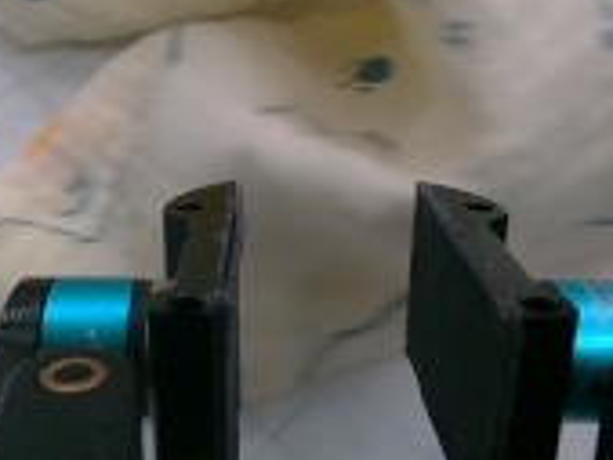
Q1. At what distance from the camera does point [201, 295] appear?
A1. 7.4 centimetres.

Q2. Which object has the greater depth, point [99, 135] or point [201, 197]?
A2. Point [99, 135].

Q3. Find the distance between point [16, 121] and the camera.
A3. 17.0 centimetres.

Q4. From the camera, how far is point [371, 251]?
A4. 11.9 centimetres.

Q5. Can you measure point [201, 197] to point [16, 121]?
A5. 9.0 centimetres.

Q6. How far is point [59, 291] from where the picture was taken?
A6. 8.1 centimetres.

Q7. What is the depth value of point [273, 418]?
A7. 15.0 centimetres.

